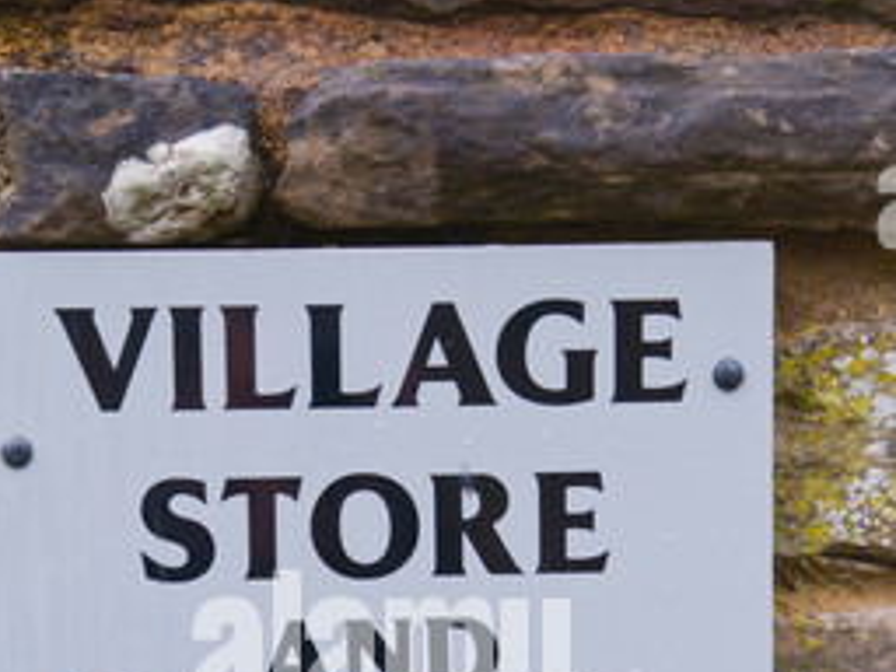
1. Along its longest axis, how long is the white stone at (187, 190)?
Around 0.08 m.
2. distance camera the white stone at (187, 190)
Around 1.23 m.
